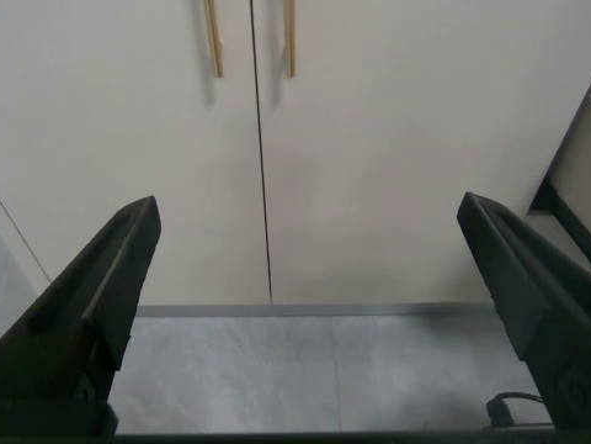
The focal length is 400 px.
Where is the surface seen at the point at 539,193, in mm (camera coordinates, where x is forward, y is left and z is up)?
(640, -383, 45)

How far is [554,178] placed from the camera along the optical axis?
614mm

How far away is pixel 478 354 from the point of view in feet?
2.783

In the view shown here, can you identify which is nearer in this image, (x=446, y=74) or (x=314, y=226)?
(x=446, y=74)

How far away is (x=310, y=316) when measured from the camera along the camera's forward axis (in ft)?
2.986

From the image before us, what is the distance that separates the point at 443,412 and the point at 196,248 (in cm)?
55.9

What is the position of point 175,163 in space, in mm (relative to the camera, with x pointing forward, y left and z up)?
(566, 171, 83)

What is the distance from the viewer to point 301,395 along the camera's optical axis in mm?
786

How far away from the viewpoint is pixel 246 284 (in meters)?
0.758

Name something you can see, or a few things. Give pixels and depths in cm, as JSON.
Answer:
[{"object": "cabinet doors", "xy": [253, 148], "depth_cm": 55.8}]

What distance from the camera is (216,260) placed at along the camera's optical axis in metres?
0.709

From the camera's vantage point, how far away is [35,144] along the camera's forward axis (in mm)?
533

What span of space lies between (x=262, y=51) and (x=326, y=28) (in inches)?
3.03

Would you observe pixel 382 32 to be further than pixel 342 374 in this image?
No

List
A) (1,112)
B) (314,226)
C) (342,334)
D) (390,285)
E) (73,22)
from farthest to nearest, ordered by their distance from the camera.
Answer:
(342,334)
(390,285)
(314,226)
(1,112)
(73,22)

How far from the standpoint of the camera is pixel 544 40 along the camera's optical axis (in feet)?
1.550

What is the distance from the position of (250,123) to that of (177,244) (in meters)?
0.262

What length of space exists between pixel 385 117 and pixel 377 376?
533mm
